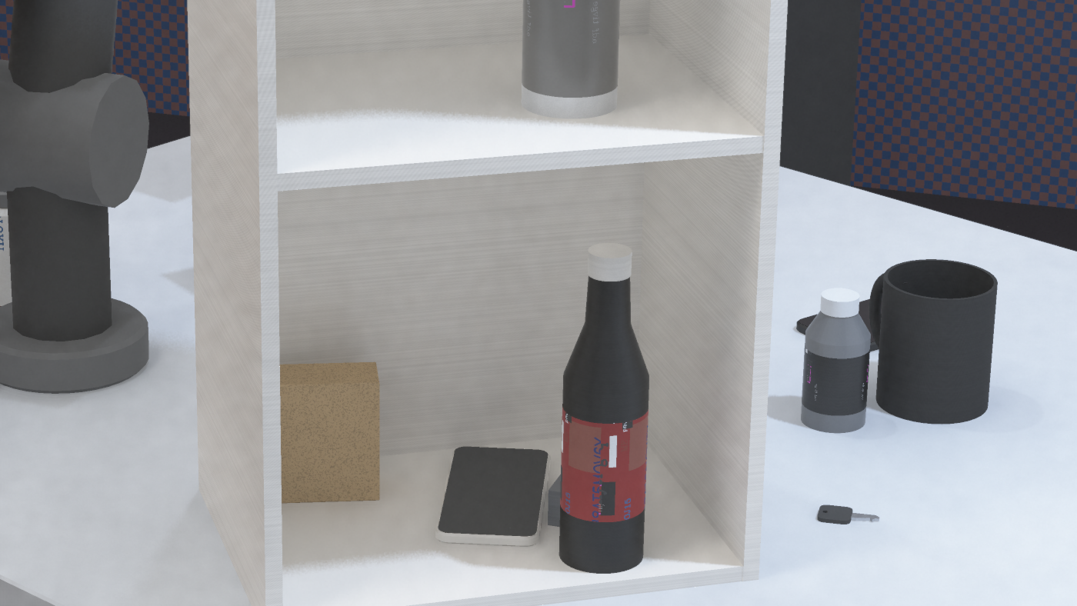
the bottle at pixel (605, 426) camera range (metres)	2.12
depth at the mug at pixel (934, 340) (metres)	2.42
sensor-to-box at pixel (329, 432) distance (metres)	2.25
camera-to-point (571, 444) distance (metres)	2.14
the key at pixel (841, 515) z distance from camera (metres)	2.28
